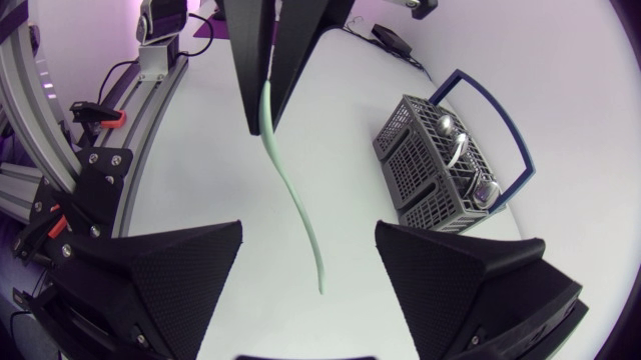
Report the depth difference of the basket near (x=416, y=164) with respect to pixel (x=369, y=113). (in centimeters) -17.8
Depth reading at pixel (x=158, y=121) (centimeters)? 29.1
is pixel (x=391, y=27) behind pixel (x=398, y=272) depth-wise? Yes
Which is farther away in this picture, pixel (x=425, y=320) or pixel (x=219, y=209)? pixel (x=219, y=209)
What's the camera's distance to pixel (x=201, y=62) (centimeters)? 42.6
